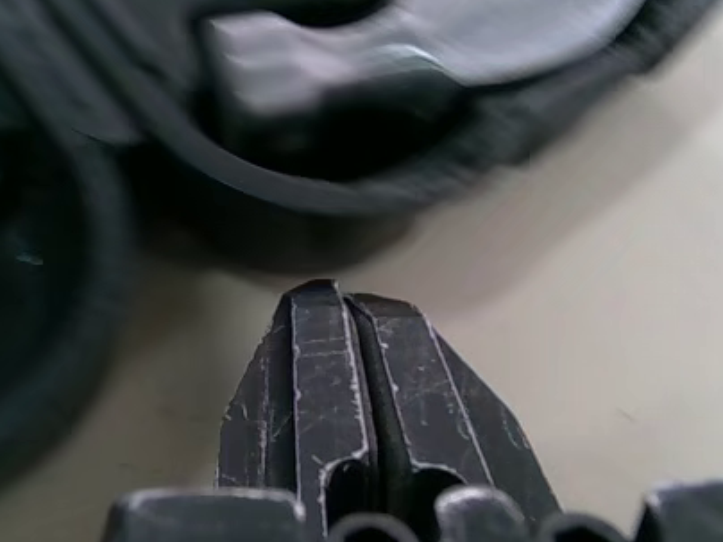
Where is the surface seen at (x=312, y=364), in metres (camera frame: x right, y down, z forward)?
(-0.005, 0.010, 0.075)

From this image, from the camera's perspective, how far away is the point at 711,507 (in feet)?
0.176

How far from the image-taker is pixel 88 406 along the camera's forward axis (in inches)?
4.13

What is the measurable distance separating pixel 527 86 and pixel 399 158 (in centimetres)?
2.5

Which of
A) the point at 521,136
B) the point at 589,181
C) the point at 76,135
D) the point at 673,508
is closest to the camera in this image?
the point at 673,508

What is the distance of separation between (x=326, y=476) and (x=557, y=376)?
0.076 meters

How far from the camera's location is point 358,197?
0.337 feet

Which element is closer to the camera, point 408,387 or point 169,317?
point 408,387

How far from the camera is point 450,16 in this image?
13.4 cm

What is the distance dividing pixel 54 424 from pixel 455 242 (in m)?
0.084

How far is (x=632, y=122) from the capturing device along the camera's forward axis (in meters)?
0.166

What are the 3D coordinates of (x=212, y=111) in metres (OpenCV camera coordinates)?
(-0.023, -0.025, 0.111)

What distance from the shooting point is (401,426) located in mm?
67

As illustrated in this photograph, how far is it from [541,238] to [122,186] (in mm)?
82

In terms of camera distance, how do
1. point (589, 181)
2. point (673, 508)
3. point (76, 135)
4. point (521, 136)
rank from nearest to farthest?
point (673, 508) < point (76, 135) < point (521, 136) < point (589, 181)

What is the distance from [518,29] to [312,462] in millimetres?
100

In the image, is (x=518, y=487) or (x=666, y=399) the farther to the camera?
(x=666, y=399)

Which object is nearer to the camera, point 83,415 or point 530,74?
point 83,415

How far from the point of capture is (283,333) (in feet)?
0.276

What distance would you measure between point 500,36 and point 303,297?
6.7 centimetres

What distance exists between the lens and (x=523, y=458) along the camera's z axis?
67 millimetres

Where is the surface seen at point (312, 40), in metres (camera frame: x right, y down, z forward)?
(-0.009, -0.041, 0.125)

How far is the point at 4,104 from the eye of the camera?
0.341 ft
